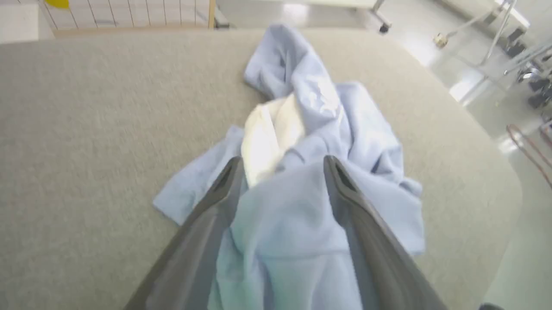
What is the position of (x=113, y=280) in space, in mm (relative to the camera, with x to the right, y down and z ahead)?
(-99, 82, 124)

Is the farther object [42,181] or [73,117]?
[73,117]

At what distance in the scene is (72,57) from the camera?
0.640ft

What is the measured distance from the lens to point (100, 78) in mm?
194

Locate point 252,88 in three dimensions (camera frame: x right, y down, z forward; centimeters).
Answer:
(-2.8, -7.3, 25.8)

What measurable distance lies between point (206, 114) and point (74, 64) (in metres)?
0.131

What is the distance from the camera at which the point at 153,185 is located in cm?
16.0

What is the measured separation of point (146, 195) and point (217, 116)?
0.325 feet

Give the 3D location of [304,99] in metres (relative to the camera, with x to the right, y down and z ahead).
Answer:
(0.027, -0.045, 0.193)

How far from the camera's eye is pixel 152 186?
159 mm

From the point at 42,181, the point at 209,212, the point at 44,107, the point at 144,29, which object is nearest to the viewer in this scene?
the point at 209,212

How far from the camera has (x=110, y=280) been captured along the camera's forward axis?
0.123 m

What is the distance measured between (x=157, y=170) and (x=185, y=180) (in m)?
0.025

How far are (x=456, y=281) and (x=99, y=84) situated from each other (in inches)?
15.33

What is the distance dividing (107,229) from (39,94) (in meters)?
0.133

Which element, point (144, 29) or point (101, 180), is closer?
point (101, 180)

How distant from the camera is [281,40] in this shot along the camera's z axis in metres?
0.274

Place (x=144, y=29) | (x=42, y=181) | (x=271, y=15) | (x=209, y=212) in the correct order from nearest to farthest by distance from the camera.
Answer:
(x=209, y=212) < (x=42, y=181) < (x=144, y=29) < (x=271, y=15)

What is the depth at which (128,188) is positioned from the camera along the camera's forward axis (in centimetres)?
15.2

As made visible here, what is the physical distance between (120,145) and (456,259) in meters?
0.332

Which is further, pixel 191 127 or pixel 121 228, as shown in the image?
pixel 191 127

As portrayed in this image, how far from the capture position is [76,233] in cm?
12.8

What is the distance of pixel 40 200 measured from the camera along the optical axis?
0.129 m
